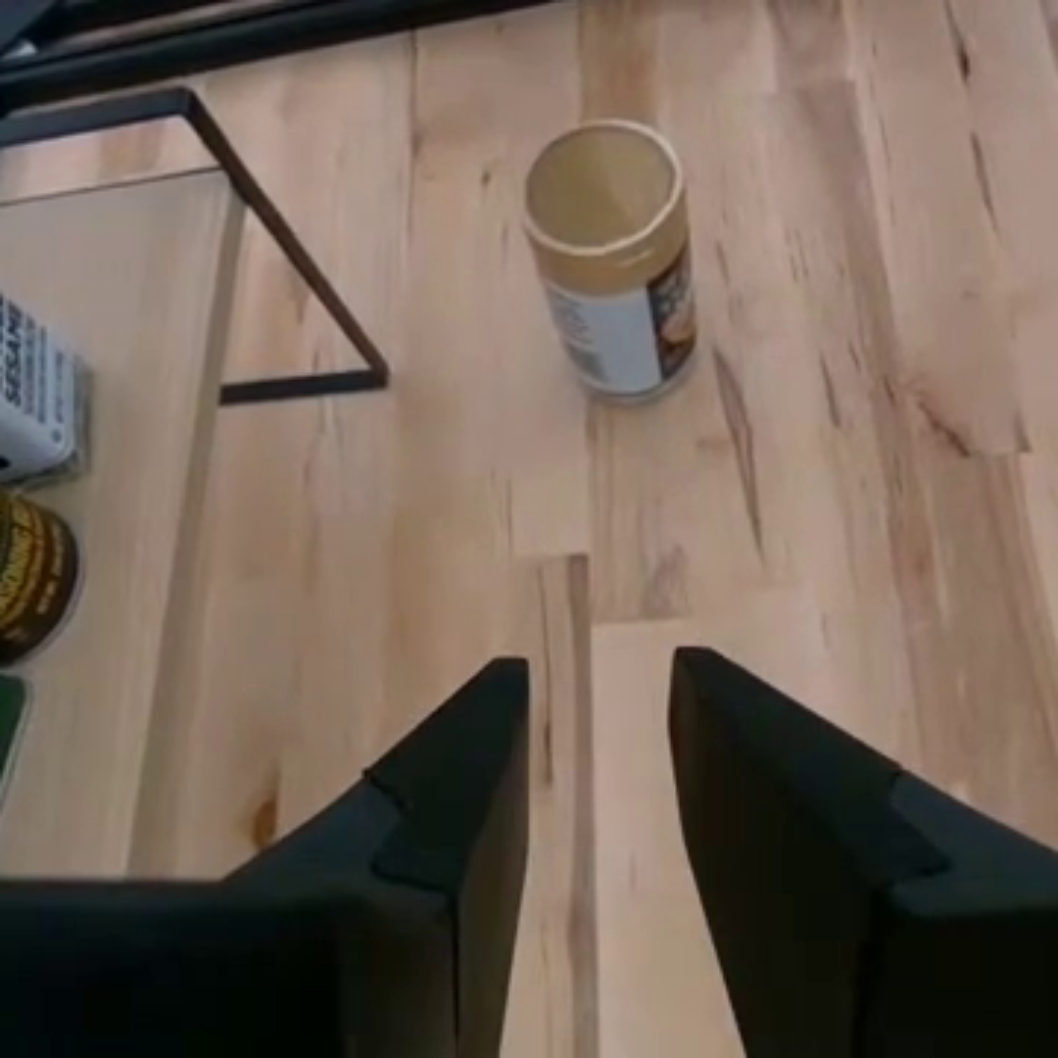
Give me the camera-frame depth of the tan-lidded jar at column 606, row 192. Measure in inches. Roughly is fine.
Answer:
13 in
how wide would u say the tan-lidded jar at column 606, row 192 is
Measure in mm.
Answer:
54 mm
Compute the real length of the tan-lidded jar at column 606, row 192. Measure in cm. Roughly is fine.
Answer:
11 cm
